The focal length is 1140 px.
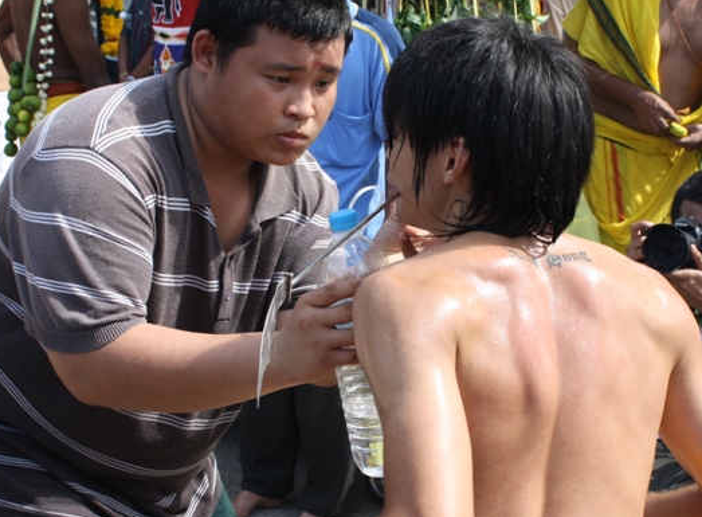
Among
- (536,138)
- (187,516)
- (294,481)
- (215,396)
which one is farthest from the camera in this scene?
(294,481)

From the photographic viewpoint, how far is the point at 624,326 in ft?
5.23

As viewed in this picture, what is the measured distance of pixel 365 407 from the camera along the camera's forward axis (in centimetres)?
247

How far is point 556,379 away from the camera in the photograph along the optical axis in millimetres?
1527

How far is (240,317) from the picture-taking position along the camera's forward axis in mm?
2181

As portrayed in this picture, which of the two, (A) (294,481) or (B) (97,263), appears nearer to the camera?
(B) (97,263)

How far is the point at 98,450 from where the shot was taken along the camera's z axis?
6.73 ft

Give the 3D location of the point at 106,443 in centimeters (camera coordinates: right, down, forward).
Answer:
(-44, 33, 205)

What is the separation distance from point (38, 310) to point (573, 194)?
2.75 feet

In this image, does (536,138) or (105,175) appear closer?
(536,138)

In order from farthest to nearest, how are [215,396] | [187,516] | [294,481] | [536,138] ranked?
[294,481] > [187,516] > [215,396] > [536,138]

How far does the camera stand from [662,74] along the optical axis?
4.70 meters

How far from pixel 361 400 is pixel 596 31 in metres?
2.77

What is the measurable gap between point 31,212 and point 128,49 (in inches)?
217

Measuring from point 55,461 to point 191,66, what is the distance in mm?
760

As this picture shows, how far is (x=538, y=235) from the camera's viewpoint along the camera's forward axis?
162cm

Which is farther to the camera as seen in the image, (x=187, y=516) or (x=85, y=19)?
(x=85, y=19)

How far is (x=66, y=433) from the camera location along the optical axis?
2.03 m

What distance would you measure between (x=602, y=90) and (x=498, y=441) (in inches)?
136

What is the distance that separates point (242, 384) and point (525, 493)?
0.50m

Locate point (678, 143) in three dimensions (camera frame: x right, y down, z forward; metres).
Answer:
(1.30, -0.46, 4.58)

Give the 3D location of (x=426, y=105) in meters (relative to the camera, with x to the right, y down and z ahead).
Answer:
(0.10, -0.21, 1.56)

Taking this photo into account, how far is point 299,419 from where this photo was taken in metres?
4.01
